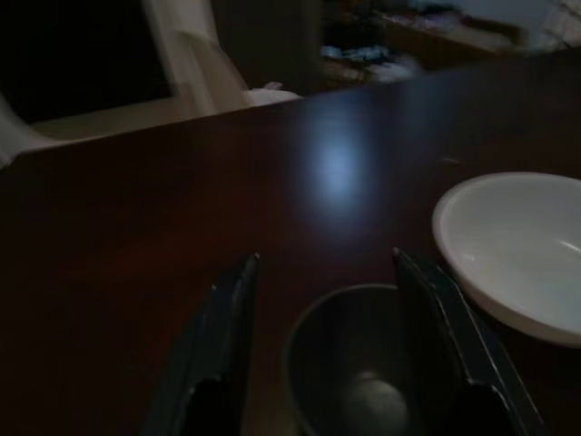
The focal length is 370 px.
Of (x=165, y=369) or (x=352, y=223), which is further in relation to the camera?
(x=352, y=223)

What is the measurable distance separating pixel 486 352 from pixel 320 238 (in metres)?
0.287

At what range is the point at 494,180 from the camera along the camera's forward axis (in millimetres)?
314

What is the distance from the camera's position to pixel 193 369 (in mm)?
68

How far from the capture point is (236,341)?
7.6cm

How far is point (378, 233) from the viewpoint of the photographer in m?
0.356

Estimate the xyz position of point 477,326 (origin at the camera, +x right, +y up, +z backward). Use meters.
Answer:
(0.037, -0.022, -0.074)

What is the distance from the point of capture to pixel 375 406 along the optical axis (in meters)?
0.219

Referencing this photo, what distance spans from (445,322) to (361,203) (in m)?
0.322

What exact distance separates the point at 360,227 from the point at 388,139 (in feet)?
0.595

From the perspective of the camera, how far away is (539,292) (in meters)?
0.273

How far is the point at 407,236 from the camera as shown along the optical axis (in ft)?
1.148

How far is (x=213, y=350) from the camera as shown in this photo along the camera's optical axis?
7.0 cm

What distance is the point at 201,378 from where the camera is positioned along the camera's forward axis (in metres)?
0.066

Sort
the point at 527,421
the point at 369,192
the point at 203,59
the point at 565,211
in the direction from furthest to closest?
the point at 203,59 > the point at 369,192 > the point at 565,211 > the point at 527,421

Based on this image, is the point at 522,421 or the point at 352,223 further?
the point at 352,223

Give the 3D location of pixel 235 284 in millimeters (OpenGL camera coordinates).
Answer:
(-14, -16, -88)

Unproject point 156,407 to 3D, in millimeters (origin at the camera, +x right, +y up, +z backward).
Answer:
(-23, -32, -62)

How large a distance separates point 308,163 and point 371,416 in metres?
0.307

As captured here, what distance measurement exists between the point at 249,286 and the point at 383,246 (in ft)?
0.877

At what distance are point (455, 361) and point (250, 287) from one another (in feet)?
0.161

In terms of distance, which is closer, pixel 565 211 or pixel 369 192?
pixel 565 211

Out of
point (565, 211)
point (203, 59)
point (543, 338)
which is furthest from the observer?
point (203, 59)
